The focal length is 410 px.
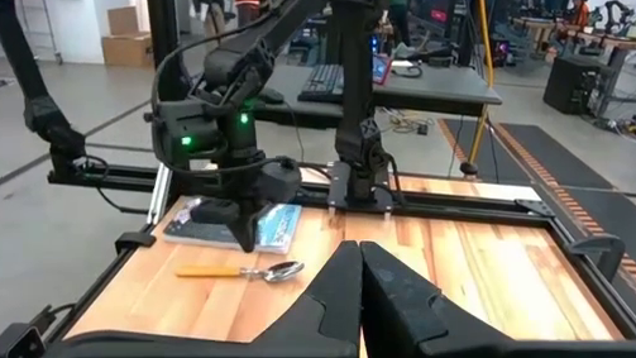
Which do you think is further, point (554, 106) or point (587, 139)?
point (554, 106)

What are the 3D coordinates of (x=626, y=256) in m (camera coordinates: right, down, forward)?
(1.691, 0.422, 2.183)

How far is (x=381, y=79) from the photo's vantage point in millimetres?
1179

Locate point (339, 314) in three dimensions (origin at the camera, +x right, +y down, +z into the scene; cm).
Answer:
(0.3, 2.2, 6.6)

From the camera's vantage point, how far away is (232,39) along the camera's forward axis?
1.680 ft

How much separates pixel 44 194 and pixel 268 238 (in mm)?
2427

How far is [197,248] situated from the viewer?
2.205 feet

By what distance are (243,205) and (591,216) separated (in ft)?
8.884

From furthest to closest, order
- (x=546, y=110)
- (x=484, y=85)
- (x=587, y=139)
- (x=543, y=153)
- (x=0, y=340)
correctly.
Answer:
(x=546, y=110)
(x=587, y=139)
(x=543, y=153)
(x=484, y=85)
(x=0, y=340)

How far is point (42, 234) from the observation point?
216.1 centimetres

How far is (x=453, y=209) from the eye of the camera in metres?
0.810

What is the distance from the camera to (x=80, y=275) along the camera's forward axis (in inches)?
74.89

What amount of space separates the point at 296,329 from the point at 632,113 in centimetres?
544.9

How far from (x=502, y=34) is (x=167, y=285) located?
5.984 meters

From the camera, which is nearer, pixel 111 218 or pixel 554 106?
pixel 111 218

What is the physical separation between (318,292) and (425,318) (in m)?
0.020

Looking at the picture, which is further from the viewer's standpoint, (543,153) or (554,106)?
(554,106)

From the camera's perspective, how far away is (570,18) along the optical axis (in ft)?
15.712

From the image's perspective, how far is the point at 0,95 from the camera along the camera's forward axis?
4100mm

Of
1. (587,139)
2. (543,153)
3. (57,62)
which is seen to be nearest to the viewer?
(543,153)

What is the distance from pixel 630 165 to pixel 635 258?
60.97 inches

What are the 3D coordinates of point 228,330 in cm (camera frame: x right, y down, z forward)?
(-11.6, 19.6, 52.4)

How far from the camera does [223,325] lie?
0.530m
